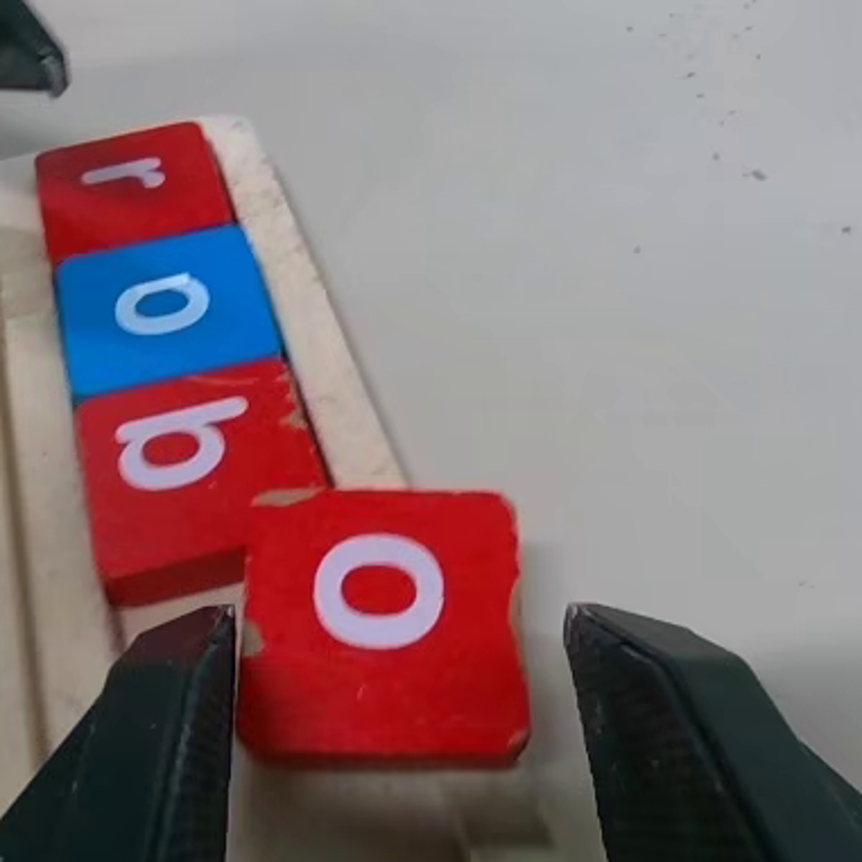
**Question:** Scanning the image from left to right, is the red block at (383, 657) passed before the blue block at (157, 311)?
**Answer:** no

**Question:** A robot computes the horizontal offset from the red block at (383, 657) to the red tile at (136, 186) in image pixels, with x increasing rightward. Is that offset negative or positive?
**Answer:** negative

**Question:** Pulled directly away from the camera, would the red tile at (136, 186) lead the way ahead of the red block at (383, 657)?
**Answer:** yes

